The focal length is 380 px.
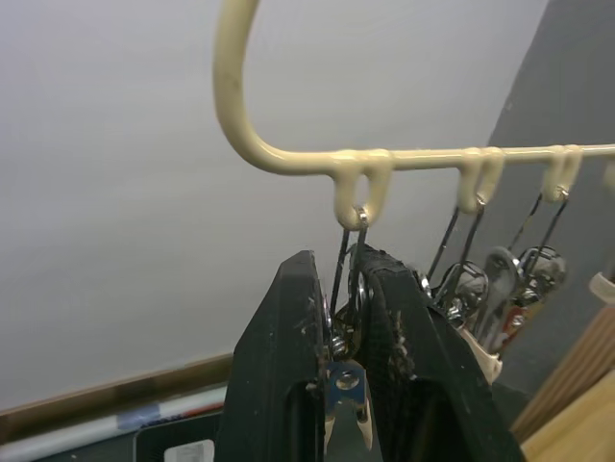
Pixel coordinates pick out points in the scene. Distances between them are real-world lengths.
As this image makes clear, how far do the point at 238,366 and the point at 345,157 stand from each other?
2.20 inches

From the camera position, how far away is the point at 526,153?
136 mm

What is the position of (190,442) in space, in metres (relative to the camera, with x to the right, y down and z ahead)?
(-0.269, 0.491, 0.867)

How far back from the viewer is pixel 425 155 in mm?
113

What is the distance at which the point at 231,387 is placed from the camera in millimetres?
62

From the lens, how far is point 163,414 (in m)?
0.902

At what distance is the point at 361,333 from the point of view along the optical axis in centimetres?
8.4

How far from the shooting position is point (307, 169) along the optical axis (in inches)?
3.69

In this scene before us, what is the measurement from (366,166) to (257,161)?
2.9 cm

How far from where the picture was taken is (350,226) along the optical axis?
10.5 cm

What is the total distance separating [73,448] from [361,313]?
104.0 cm

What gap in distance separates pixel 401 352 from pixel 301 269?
3.0 centimetres

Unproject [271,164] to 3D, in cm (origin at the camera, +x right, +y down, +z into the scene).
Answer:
(-0.8, -1.5, 8.8)

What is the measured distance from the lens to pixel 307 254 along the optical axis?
0.094 meters

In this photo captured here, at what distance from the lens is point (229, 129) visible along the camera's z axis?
0.267 ft

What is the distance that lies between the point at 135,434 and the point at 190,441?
12.8 cm

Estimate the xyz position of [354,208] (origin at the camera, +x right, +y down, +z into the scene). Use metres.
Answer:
(0.013, -0.006, 0.103)

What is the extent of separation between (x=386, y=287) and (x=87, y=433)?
1.027 meters
